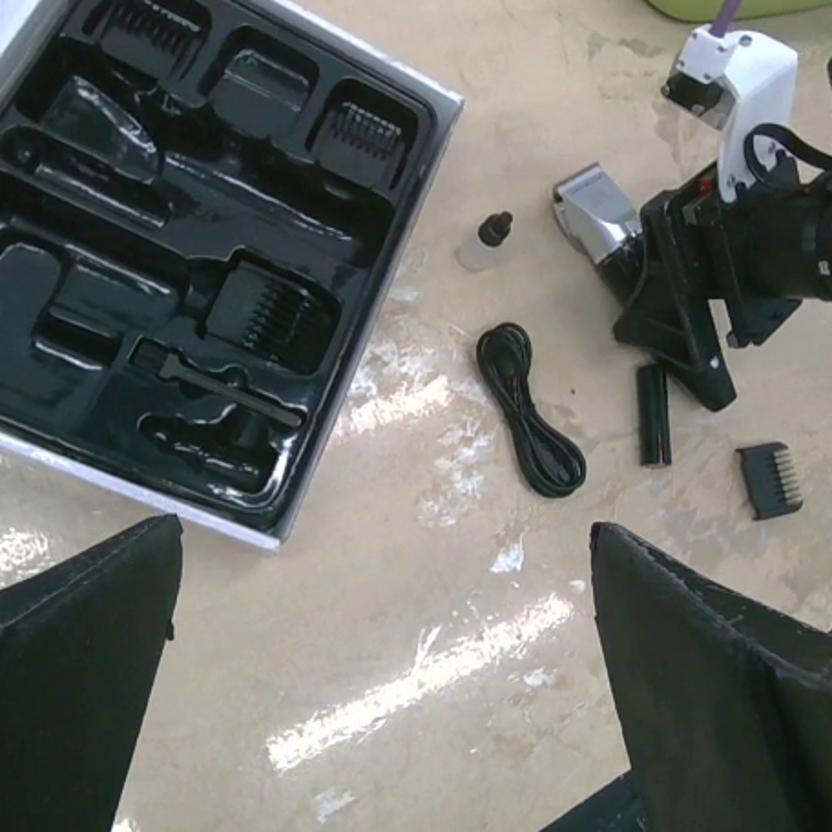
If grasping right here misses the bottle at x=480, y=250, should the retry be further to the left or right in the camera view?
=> Right
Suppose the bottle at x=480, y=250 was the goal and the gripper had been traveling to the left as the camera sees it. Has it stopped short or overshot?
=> Overshot
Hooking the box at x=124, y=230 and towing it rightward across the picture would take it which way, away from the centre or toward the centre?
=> Toward the centre
